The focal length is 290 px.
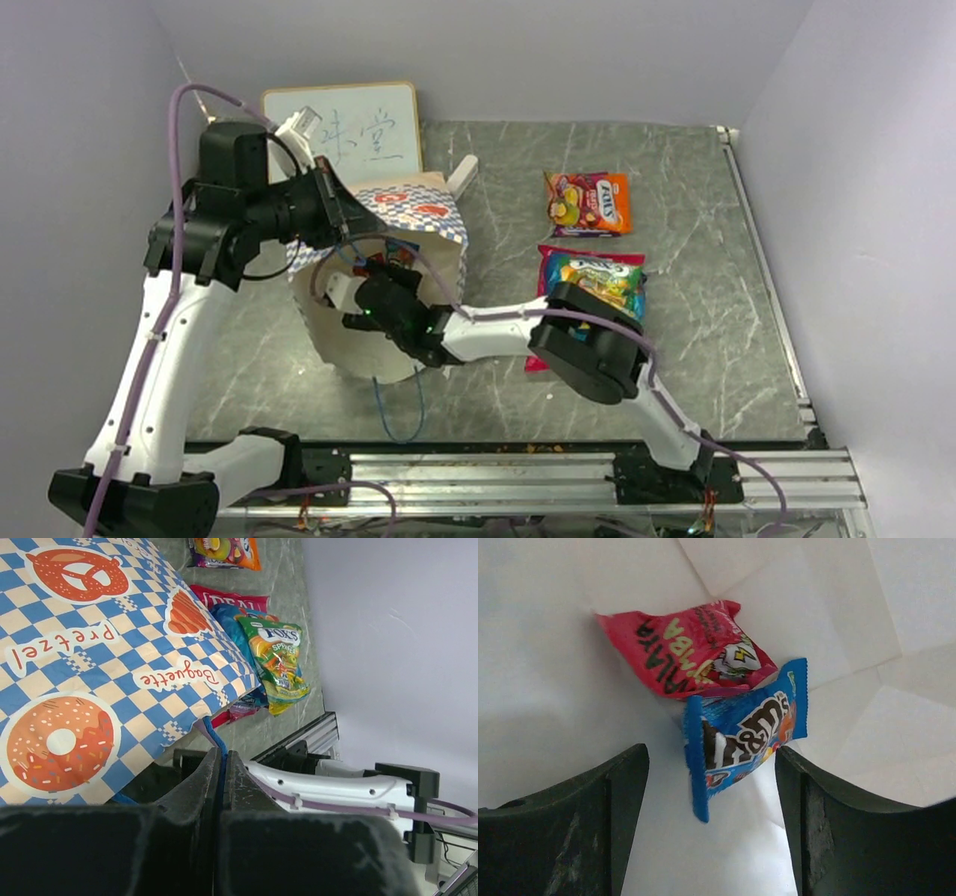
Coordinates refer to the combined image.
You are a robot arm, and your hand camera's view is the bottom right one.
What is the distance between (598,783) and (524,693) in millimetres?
61

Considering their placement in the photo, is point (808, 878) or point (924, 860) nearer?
point (924, 860)

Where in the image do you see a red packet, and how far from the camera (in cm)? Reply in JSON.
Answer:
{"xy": [684, 650], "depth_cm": 15.6}

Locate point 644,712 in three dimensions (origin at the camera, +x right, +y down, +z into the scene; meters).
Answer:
(-0.042, -0.001, 0.157)

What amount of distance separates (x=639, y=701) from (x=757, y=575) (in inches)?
4.90

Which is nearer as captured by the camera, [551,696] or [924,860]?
[924,860]

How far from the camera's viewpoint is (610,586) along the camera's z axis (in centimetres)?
14.7

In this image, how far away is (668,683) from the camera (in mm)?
149

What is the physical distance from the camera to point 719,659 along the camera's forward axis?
162 mm

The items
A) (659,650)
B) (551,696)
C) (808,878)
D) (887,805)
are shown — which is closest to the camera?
(887,805)

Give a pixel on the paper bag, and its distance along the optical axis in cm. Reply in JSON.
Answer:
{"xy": [552, 687], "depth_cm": 12.9}

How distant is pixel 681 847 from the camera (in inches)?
6.69

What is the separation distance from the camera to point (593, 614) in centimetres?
14.1

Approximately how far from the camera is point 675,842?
16.7 cm

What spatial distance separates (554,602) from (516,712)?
5.2cm

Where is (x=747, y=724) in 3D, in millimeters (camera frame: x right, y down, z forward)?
(14, 5, 160)

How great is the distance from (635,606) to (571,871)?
126 millimetres

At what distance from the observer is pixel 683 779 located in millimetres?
172

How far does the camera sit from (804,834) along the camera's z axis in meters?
0.093

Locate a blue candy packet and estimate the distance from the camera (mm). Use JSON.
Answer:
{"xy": [743, 735], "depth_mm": 157}
